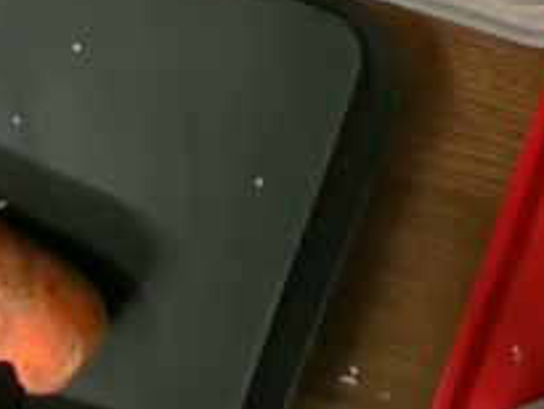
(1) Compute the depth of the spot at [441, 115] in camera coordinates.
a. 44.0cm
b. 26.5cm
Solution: b
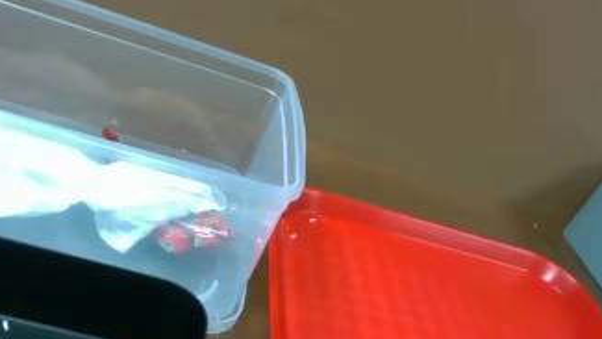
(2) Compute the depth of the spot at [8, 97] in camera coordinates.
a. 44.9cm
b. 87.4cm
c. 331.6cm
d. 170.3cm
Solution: a
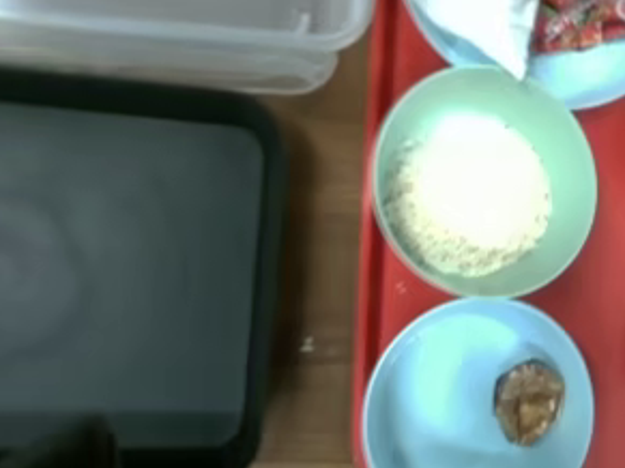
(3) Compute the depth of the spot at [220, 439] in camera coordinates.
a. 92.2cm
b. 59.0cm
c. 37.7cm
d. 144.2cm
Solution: c
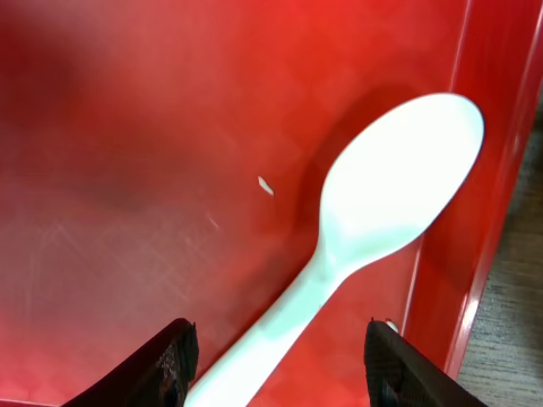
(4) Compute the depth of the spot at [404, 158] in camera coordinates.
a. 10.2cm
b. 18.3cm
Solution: a
